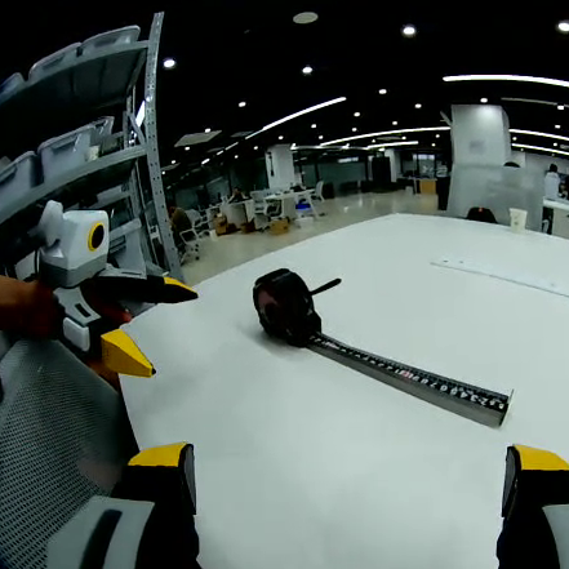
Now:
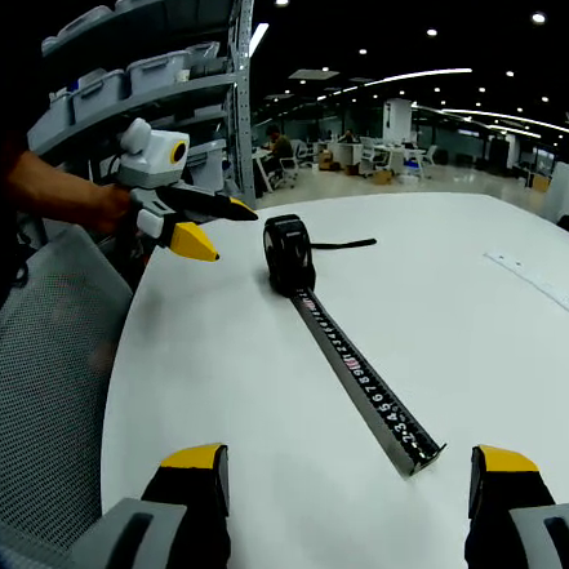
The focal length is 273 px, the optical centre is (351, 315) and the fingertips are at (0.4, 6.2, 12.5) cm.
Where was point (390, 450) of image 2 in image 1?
[472, 417]
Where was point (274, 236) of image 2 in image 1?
[273, 293]
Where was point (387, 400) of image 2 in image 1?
[452, 386]
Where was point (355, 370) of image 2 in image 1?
[413, 378]
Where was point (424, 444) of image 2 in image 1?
[498, 399]
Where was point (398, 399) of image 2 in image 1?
[459, 381]
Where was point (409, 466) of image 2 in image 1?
[495, 418]
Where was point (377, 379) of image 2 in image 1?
[433, 376]
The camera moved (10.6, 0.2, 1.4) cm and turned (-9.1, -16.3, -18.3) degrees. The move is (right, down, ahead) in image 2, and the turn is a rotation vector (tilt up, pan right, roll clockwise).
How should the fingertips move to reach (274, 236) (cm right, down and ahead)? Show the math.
Match in image 1: (273, 293)
Lens distortion: small
With the camera's turn undone = (273, 293) rotated by (9.1, 16.3, 18.3) degrees = (368, 239)
Disparity in x = 368 - 274 = 94 px
Pixels from centre = 368 - 351 = 17 px
Depth = (focal length · move right - pixels from centre · move ahead) / disparity = (273 · 10.6 - 17 · 1.4) / 94 = (2893.8 - 23.8) / 94 = 2870 / 94 = 30.5 cm
Right of the camera ≈ -9.2 cm
Down from the camera ≈ -9.3 cm
From the fingertips = (right, down, depth) - fingertips = (-9.2, -9.3, 30.5) - (0.4, 6.2, 12.5) = (-9.6, -15.5, 18.0) cm
Between the fingers? no
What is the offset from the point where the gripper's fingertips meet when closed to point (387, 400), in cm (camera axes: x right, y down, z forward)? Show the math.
Match in image 1: (452, 386)
Lens distortion: small
With the camera's turn undone = (452, 386) rotated by (9.1, 16.3, 18.3) degrees = (520, 392)
Disparity in x = 520 - 387 = 133 px
Pixels from centre = 520 - 351 = 169 px
Depth = (focal length · move right - pixels from centre · move ahead) / disparity = (273 · 10.6 - 169 · 1.4) / 133 = (2893.8 - 236.6) / 133 = 2657.2 / 133 = 20.0 cm
Right of the camera ≈ 2.7 cm
Down from the camera ≈ 6.5 cm
From the fingertips = (right, down, depth) - fingertips = (2.7, 6.5, 20.0) - (0.4, 6.2, 12.5) = (2.3, 0.3, 7.5) cm
Between the fingers? no
